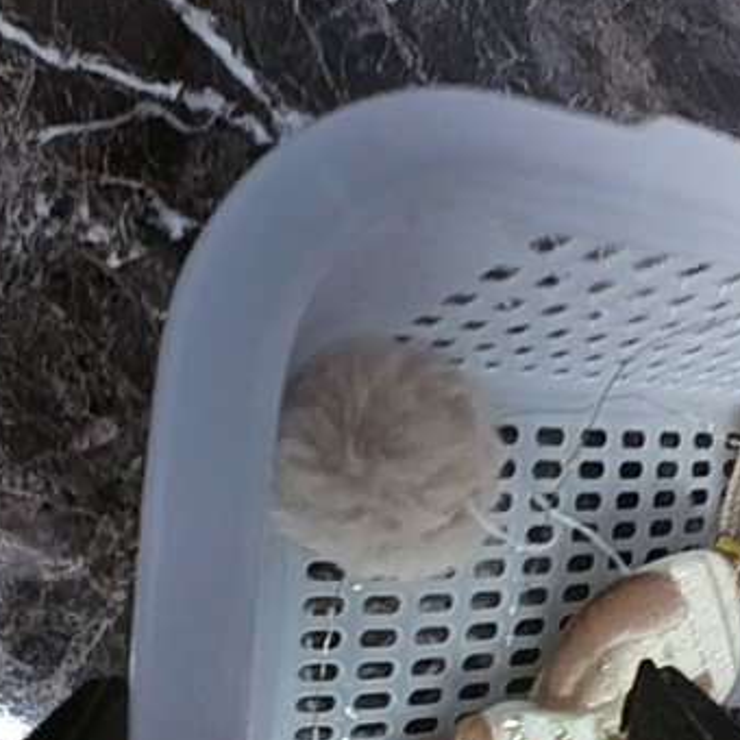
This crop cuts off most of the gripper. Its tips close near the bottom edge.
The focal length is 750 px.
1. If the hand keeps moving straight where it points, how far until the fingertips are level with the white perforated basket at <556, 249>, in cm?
4.3 cm along the approach axis.
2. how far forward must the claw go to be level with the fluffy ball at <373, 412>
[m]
0.070 m along the approach axis.
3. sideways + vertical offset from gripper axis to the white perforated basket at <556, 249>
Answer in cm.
Go 2.6 cm right and 5.2 cm up.
